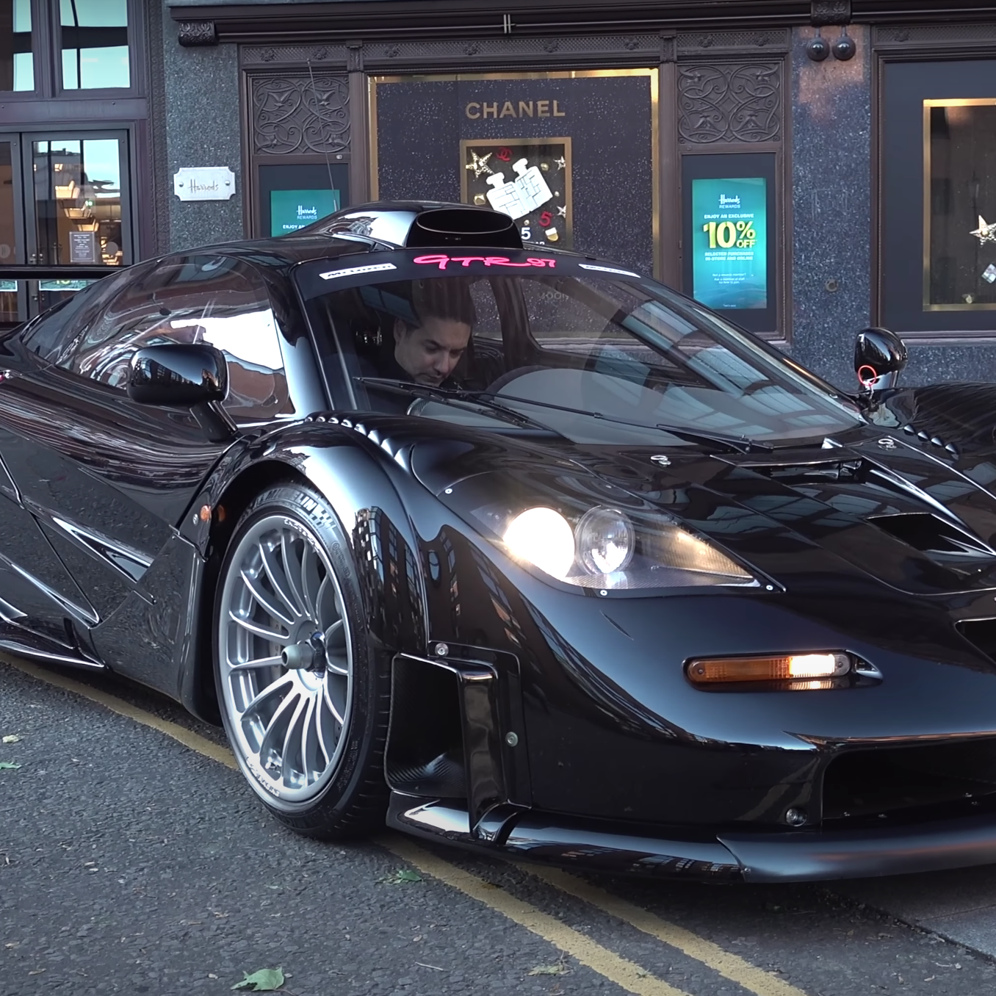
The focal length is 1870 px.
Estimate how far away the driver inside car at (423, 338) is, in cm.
436.3
